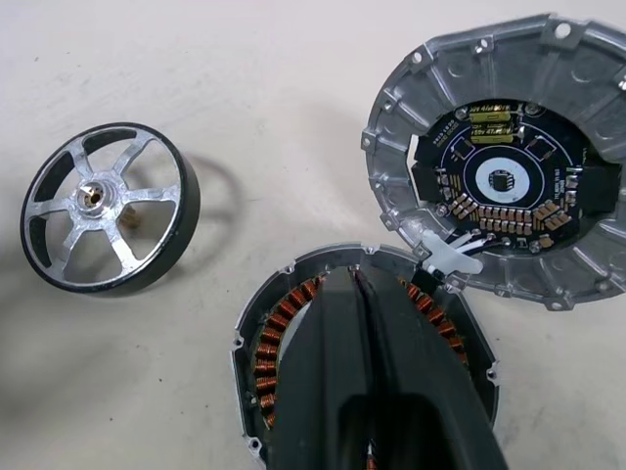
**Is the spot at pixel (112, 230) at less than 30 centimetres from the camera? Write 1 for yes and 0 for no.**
1

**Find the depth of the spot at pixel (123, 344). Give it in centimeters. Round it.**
16 centimetres

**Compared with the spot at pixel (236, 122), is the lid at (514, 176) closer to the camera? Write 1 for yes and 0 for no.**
1

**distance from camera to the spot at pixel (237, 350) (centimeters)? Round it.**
14 centimetres

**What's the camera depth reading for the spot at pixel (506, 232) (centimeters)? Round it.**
13 centimetres

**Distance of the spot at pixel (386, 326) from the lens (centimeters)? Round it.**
7 centimetres

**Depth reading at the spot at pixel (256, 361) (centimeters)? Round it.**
14 centimetres

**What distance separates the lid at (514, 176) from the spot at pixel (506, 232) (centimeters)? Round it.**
2 centimetres

